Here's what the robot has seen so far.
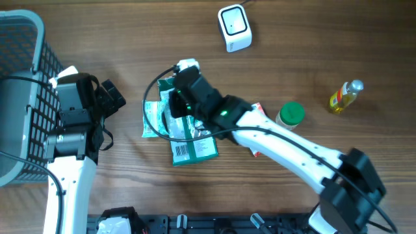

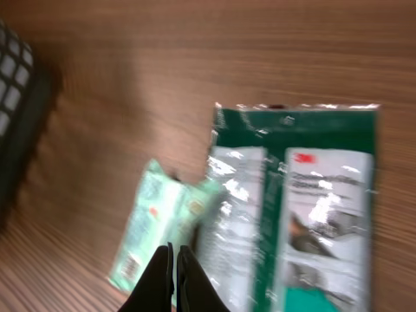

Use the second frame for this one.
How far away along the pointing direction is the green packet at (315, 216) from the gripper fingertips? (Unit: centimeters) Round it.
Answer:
11 centimeters
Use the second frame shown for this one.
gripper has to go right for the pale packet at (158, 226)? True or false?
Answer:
false
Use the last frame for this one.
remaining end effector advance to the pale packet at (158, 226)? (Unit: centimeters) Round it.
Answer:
13 centimeters
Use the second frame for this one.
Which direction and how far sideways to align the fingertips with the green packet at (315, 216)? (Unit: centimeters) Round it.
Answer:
right: 11 centimeters
